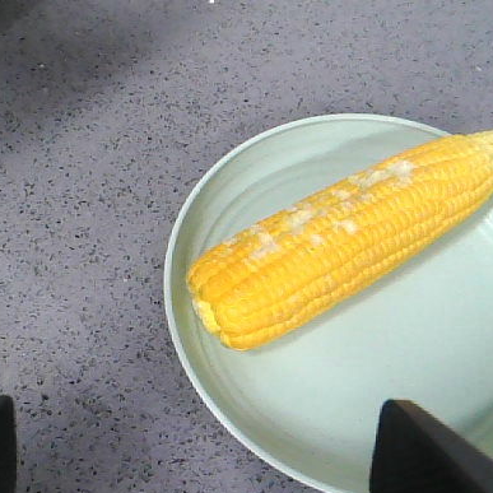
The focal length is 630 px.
Q1. I need the approach-axis distance from the fingertips to the green plate @ (454, 382).
A1. 150 mm

Q2. Q: lateral offset of the green plate @ (454, 382) from the end effector's fingertips.
A2. right: 116 mm

